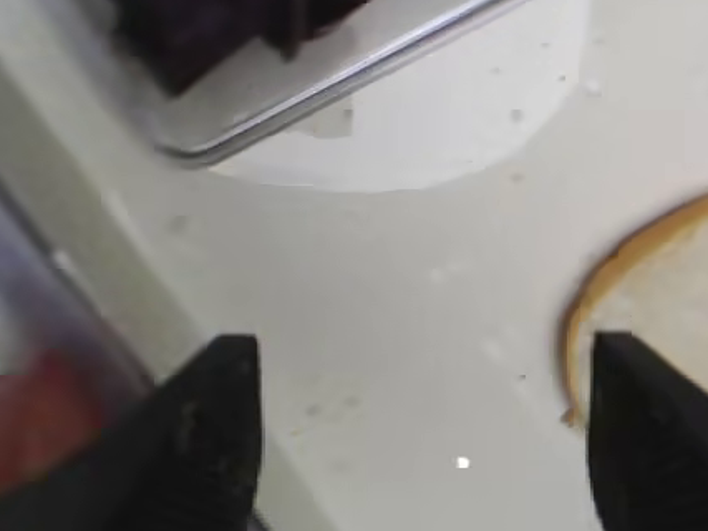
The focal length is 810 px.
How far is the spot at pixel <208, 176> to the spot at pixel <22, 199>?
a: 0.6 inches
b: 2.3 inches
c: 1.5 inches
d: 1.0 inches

c

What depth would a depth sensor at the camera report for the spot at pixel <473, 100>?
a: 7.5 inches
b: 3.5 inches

a

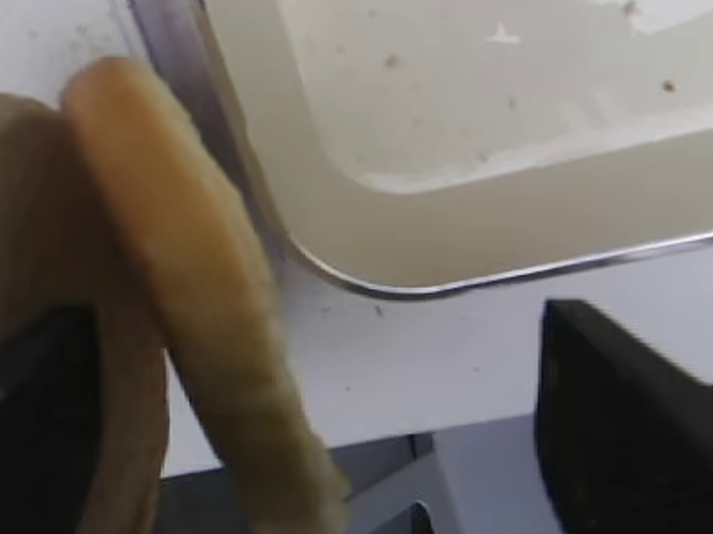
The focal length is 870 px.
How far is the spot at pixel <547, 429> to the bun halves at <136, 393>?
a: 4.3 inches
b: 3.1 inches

b

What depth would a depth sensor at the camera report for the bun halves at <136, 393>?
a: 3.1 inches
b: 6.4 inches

b

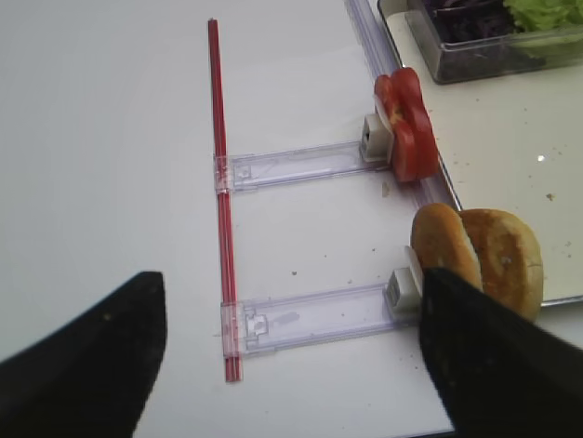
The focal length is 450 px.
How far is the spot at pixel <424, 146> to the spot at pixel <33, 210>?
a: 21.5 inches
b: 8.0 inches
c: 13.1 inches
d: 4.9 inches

c

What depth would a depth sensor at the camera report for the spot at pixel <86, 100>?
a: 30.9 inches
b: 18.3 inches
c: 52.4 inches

b

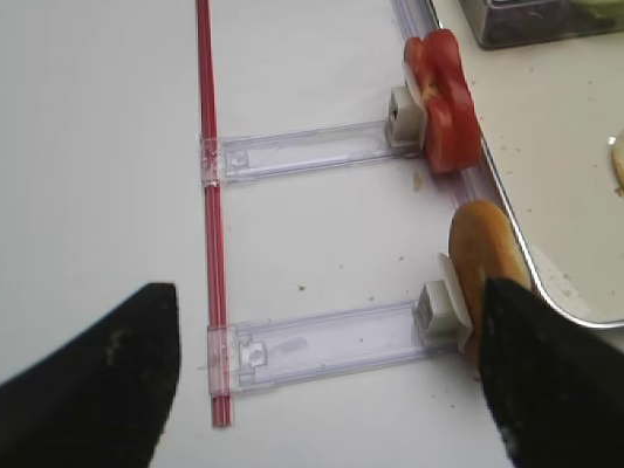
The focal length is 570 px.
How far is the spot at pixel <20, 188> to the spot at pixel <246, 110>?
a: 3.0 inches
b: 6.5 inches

b

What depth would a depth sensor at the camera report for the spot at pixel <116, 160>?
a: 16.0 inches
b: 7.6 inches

a

